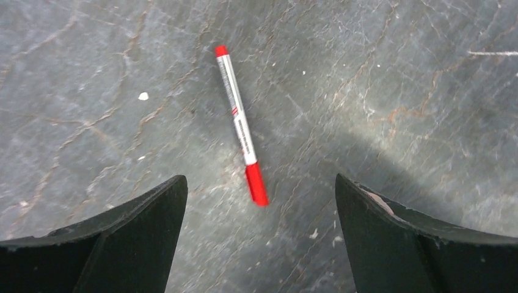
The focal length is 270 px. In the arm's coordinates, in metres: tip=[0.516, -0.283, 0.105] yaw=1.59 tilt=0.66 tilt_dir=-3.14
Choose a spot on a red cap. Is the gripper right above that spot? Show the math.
Red cap: at (252, 171)
Spot straight below the gripper: (259, 146)
Error right in the image ≈ -0.006 m
Error up in the image ≈ -0.020 m
Image right, in the arm's axes = (cos(yaw), sin(yaw)) = (cos(1.59), sin(1.59)) = (-0.019, 1.000)
Image up, in the arm's axes = (-sin(yaw), cos(yaw)) = (-1.000, -0.019)
Move = error right × image right + error up × image up = -0.006 × (-0.019, 1.000) + (-0.020) × (-1.000, -0.019) = (0.020, -0.006) m
Target = tip + move = (0.516, -0.283) + (0.020, -0.006) = (0.536, -0.289) m
Length of the move = √(0.020² + (-0.006)²) = 0.021 m
Lined up (within 0.02 m)? 0.021 ≥ 0.02, so no
